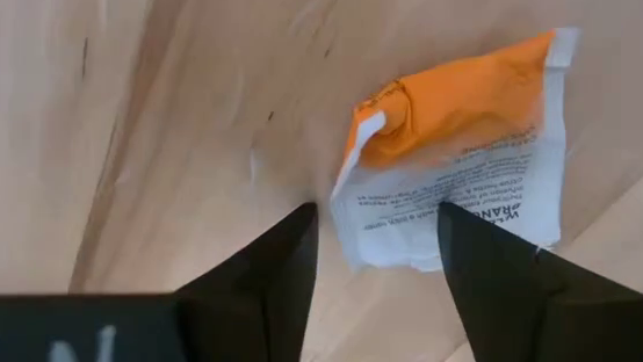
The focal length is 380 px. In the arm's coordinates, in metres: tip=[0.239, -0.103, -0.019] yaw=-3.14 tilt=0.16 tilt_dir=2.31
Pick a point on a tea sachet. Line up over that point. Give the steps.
Tea sachet: pixel (459, 159)
Spot straight below the gripper: (380, 222)
Error right in the image ≈ 0.018 m
Error up in the image ≈ 0.023 m
Image right, in the arm's axes = (cos(yaw), sin(yaw)) = (cos(-3.14), sin(-3.14)) = (-1.000, -0.002)
Image up, in the arm's axes = (-sin(yaw), cos(yaw)) = (0.002, -1.000)
Move = error right × image right + error up × image up = 0.018 × (-1.000, -0.002) + 0.023 × (0.002, -1.000) = (-0.018, -0.023) m
Target = tip + move = (0.239, -0.103) + (-0.018, -0.023) = (0.221, -0.126) m
Length of the move = √((-0.018)² + (-0.023)²) = 0.029 m
Lined up to begin with (within 0.02 m)? 0.029 ≥ 0.02, so no
